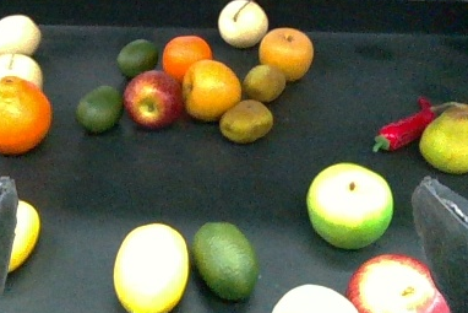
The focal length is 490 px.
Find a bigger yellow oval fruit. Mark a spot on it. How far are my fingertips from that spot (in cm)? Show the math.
Where the fingertips would meet: pixel (209, 198), depth ≈ 10.0 cm
Bigger yellow oval fruit: pixel (150, 270), depth ≈ 43.9 cm
Forward = object depth - fingertip depth = 43.9 - 10.0 = 33.9 cm
Right of the fingertips ≈ -2.7 cm
Down from the fingertips ≈ 14.2 cm
Total distance = √(forward² + right² + down²) = √(33.9² + (-2.7)² + 14.2²) = 36.9 cm
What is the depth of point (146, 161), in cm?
64.3
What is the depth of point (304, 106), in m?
0.75
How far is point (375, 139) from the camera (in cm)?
66.9
